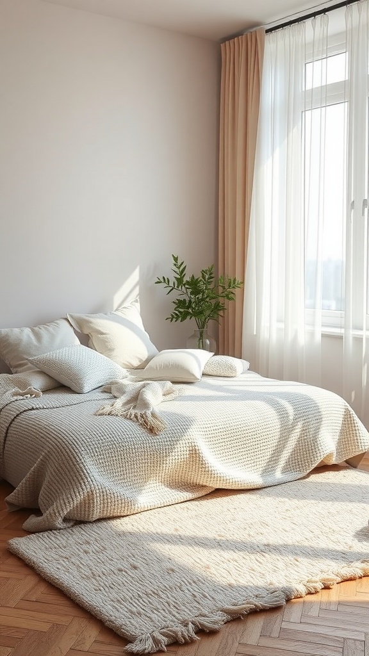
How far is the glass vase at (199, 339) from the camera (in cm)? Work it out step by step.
Endpoints: (186, 344), (216, 344)
Physical span ≈ 21.0 cm
Apparent span = 216 − 186 = 30 px
Focal length ≈ 690 px
Depth = focal length × physical span ÷ apparent span = 690 × 21.0 ÷ 30 = 483.0 cm
